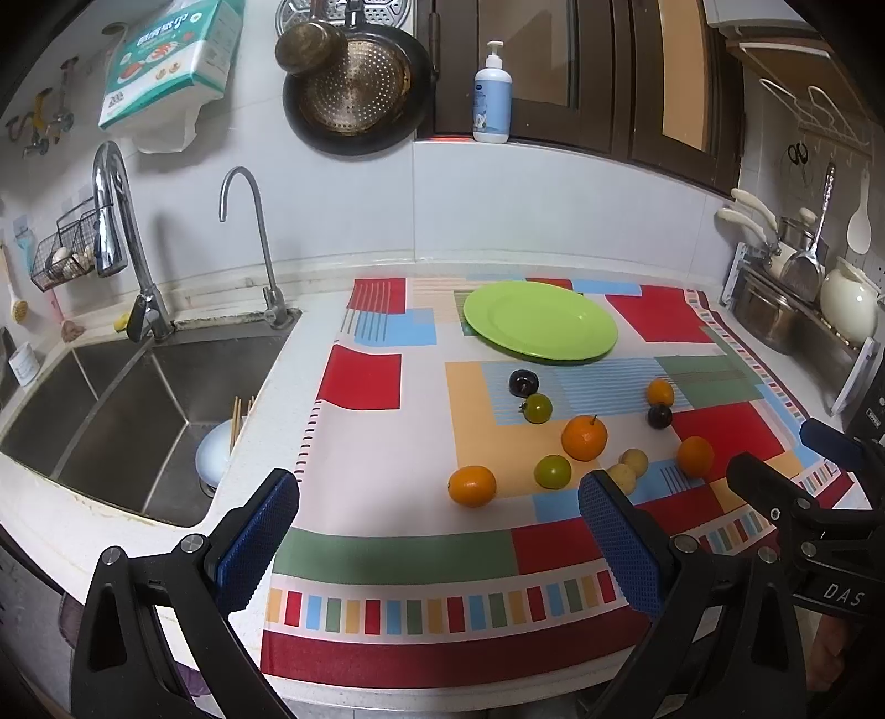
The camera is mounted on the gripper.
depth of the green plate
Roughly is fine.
approx. 461 mm

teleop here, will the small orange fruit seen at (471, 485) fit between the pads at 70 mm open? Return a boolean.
true

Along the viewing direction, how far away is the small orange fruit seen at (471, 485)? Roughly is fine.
approx. 233 mm

